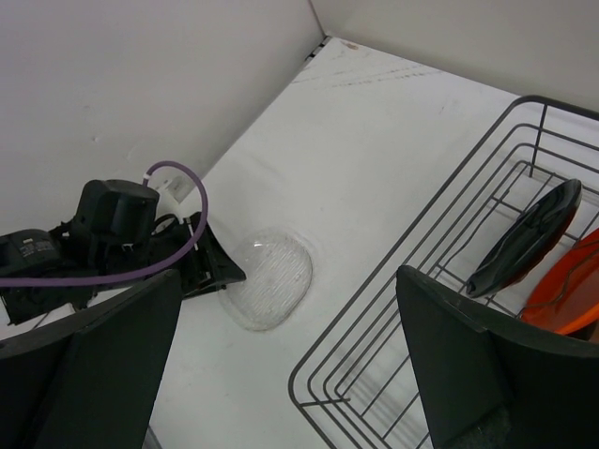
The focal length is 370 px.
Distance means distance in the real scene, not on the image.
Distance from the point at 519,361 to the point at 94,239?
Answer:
The distance of the point at 94,239 from the point at 519,361 is about 36.8 centimeters.
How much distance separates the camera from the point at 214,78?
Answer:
From where the picture was taken, the point at 214,78 is about 65.3 centimeters away.
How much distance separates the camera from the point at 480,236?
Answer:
In camera coordinates, the point at 480,236 has a depth of 45.3 centimeters.
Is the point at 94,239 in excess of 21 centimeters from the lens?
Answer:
Yes
